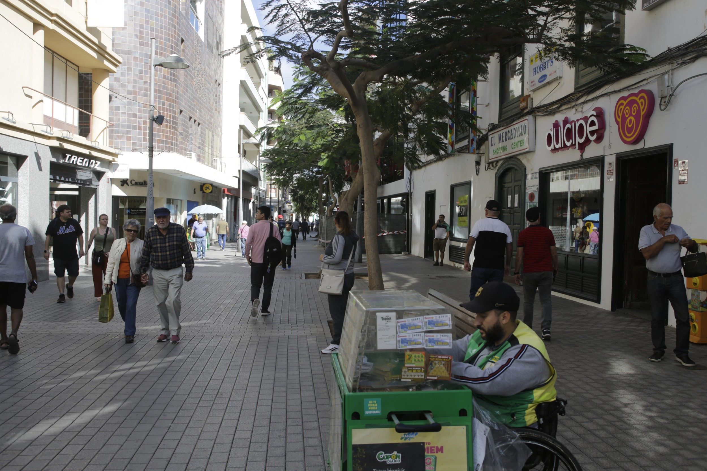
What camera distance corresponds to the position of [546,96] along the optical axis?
41.1 ft

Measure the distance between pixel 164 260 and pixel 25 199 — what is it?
8290 millimetres

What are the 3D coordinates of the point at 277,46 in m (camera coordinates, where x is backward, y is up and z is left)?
(-8.33, 2.76, 1.11)

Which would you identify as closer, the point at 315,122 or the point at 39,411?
the point at 39,411

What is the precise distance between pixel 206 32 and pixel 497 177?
22.4 meters

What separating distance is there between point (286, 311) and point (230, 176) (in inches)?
1098

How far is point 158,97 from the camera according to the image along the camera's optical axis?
24938 millimetres

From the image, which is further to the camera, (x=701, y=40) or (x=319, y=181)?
(x=319, y=181)

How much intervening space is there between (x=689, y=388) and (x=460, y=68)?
581cm

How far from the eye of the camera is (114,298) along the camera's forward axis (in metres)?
11.8

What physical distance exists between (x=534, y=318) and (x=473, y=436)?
7.22 meters

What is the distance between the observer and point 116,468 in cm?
373

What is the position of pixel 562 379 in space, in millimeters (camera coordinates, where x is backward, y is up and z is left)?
(-5895, -1488, -2165)

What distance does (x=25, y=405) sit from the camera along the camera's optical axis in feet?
16.1

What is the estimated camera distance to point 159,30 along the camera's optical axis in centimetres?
2425

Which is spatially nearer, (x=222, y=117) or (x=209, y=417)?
(x=209, y=417)

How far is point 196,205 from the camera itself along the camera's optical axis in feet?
109

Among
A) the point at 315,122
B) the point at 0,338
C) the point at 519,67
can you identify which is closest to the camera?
the point at 0,338

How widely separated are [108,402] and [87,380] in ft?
2.62

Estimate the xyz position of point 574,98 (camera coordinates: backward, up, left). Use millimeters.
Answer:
(-11117, 2684, -4321)

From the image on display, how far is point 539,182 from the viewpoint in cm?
1288

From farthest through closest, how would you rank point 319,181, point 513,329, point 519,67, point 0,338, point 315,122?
point 319,181 > point 315,122 > point 519,67 > point 0,338 > point 513,329

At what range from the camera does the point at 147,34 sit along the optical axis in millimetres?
24297
